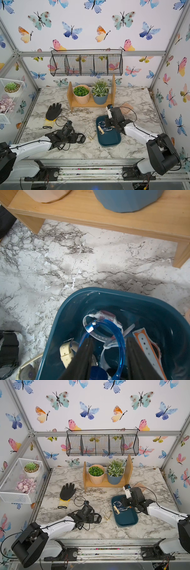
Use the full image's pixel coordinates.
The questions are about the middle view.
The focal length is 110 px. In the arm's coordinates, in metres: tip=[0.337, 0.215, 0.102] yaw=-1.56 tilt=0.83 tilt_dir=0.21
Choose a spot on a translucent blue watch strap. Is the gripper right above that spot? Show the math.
Translucent blue watch strap: at (115, 329)
Spot straight below the gripper: (114, 338)
Gap right in the image ~ 0.001 m
Gap up in the image ~ 0.010 m
Image right, in the arm's axes = (cos(yaw), sin(yaw)) = (cos(-1.56), sin(-1.56)) = (0.011, -1.000)
Image up, in the arm's axes = (-sin(yaw), cos(yaw)) = (1.000, 0.011)
Move = gap right * image right + gap up * image up = 0.001 * (0.011, -1.000) + 0.010 * (1.000, 0.011) = (0.010, -0.001) m
Goal = tip + move = (0.337, 0.215) + (0.010, -0.001) = (0.347, 0.214) m
Length of the move = sqrt(0.010**2 + (-0.001)**2) = 0.010 m
Lined up (within 0.02 m)? 0.010 < 0.02, so yes
